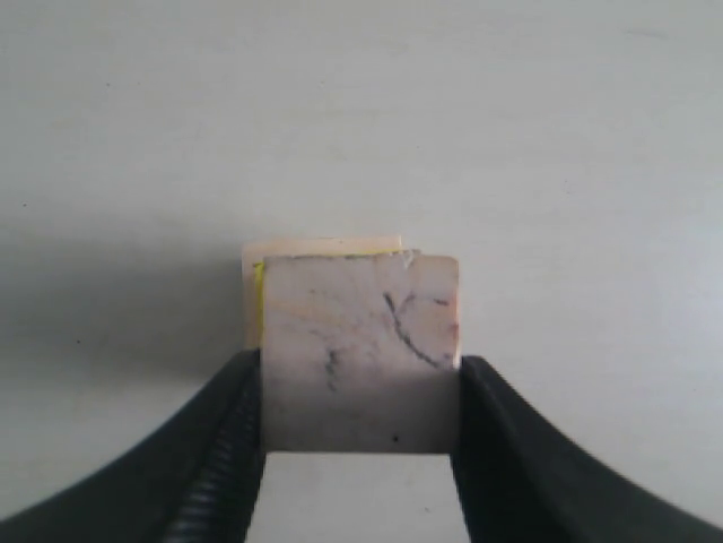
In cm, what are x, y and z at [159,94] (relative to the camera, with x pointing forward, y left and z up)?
(35.7, 12.7, 9.7)

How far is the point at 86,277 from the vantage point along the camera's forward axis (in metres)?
0.337

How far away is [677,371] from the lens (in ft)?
1.252

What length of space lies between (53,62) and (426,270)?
33.6 cm

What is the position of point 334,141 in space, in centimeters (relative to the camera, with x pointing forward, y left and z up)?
(36.8, 1.6, 6.9)

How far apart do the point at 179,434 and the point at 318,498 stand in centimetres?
2.7

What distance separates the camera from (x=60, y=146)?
0.345m

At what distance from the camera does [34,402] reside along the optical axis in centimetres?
32.5

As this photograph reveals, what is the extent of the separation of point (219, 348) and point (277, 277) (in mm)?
248

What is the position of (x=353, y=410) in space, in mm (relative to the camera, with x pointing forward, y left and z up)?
(91, 1, -27)

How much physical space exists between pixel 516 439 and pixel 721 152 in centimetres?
41.2

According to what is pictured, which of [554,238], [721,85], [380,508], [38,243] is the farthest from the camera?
[721,85]

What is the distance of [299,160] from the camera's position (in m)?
0.364

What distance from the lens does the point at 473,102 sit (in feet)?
1.260

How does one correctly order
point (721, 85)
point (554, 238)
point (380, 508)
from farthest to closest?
point (721, 85)
point (554, 238)
point (380, 508)

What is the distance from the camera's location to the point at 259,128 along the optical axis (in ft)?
1.190

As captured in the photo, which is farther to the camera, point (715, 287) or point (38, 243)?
point (715, 287)

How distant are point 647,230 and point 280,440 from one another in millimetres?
359

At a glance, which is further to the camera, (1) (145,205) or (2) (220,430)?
(1) (145,205)

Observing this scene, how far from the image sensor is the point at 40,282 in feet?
1.095

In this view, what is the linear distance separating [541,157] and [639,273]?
0.104 meters

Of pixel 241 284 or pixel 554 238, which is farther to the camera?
pixel 554 238

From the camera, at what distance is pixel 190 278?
34.5cm
